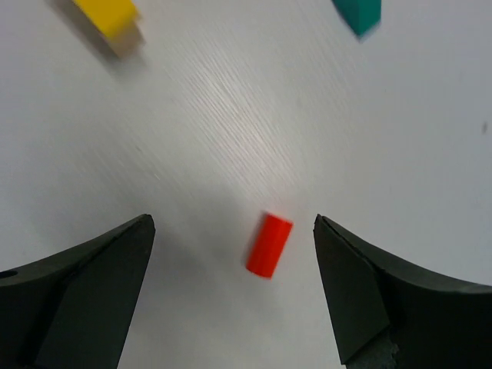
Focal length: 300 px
If the yellow block at [111, 15] were pushed sideways until it fit snugly against the teal block at [361, 14], which way would it travel in the photo, left or right?
Options: left | right
right

Splitting the image with a vertical line between the teal block at [361, 14] and the yellow block at [111, 15], is the teal block at [361, 14] in the right or left part?
Options: right | left
right

